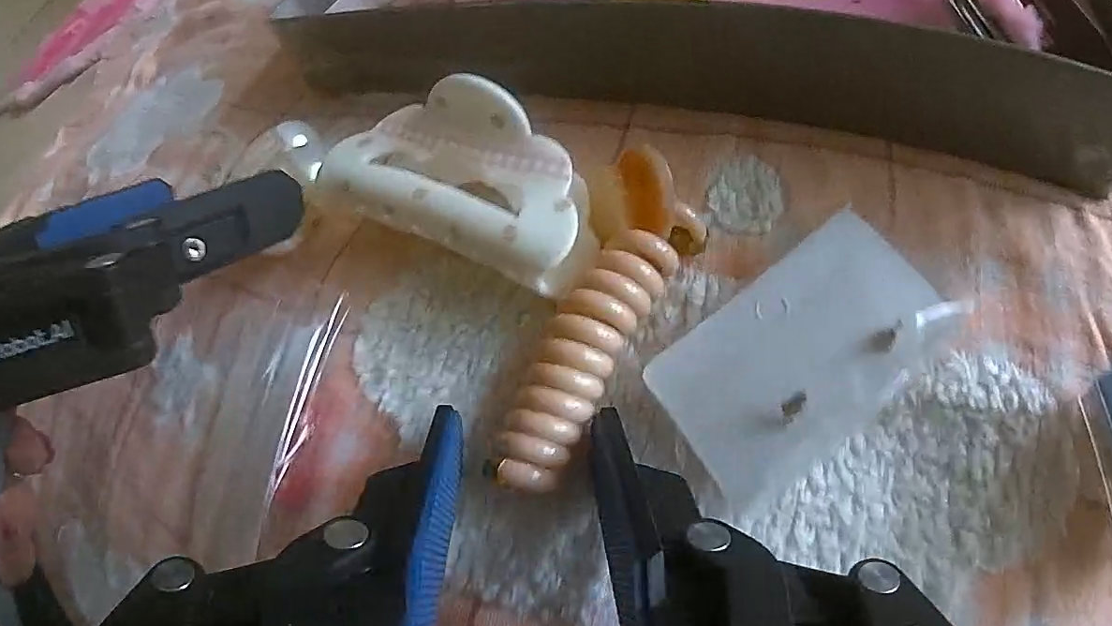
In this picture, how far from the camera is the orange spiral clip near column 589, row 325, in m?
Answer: ~0.12 m
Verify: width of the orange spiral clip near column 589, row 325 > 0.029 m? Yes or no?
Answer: no
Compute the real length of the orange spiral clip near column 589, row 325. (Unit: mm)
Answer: ~60 mm
